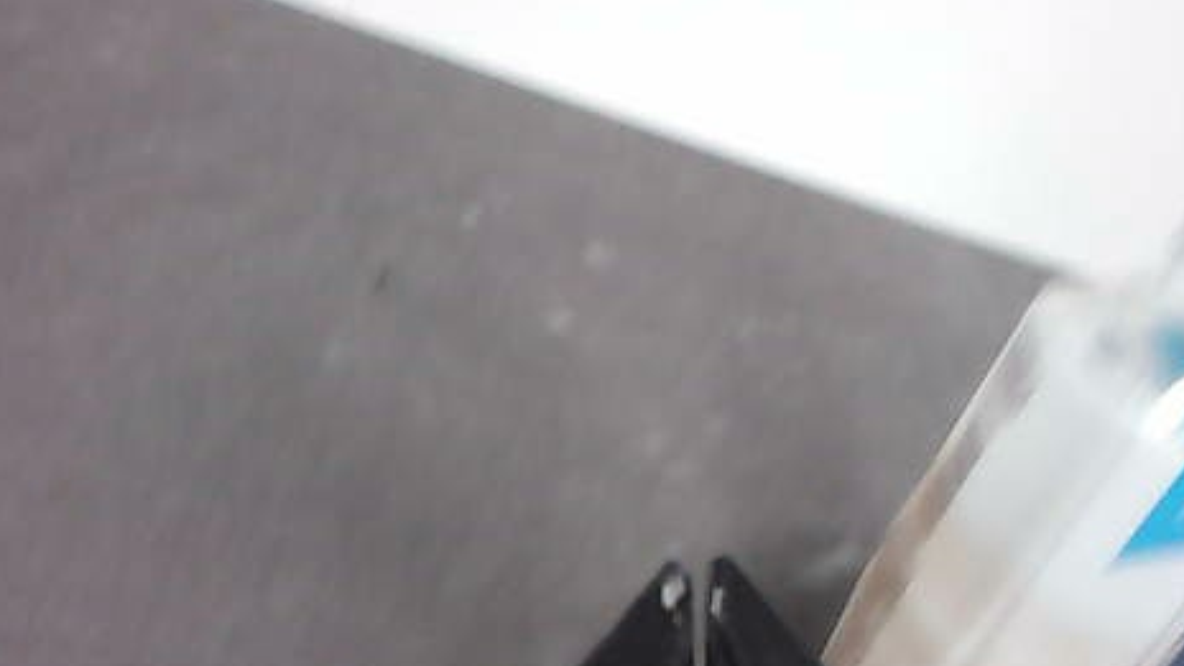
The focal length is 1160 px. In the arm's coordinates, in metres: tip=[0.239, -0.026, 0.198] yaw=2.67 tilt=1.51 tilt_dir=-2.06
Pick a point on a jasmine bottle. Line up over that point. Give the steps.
Jasmine bottle: at (1093, 498)
Where the gripper would land: below the image
Gap right in the image ≈ 0.083 m
Gap up in the image ≈ 0.085 m
Image right, in the arm's axes = (cos(yaw), sin(yaw)) = (cos(2.67), sin(2.67)) = (-0.891, 0.454)
Image up, in the arm's axes = (-sin(yaw), cos(yaw)) = (-0.454, -0.891)
Move = gap right · image right + gap up · image up = 0.083 · (-0.891, 0.454) + 0.085 · (-0.454, -0.891) = (-0.113, -0.038) m
Target = tip + move = (0.239, -0.026) + (-0.113, -0.038) = (0.126, -0.064) m
Distance to move = √((-0.113)² + (-0.038)²) = 0.119 m
Lined up to begin with (within 0.02 m)? 0.119 ≥ 0.02, so no
